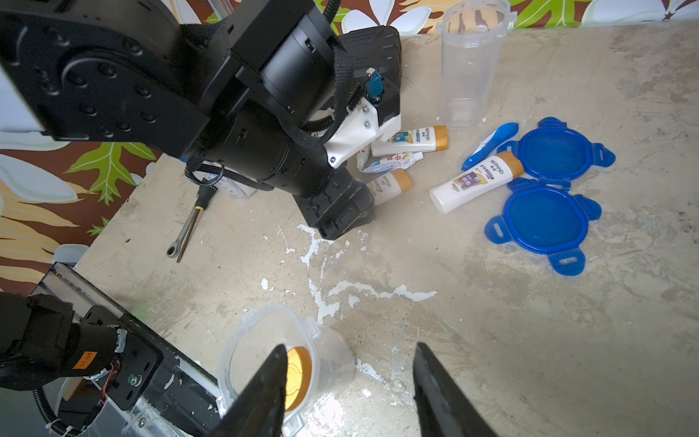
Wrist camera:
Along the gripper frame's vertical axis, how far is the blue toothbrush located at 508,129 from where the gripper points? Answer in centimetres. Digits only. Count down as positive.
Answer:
-3.4
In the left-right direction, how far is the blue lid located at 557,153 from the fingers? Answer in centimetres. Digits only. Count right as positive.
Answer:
28.3
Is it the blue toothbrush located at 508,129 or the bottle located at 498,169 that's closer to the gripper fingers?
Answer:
bottle
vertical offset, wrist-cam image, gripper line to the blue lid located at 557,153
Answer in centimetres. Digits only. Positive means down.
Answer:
-1.1
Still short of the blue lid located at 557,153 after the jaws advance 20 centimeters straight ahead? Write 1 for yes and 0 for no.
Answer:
1
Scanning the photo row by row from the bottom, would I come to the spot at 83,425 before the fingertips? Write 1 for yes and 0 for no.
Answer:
1
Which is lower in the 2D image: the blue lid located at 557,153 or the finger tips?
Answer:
the finger tips
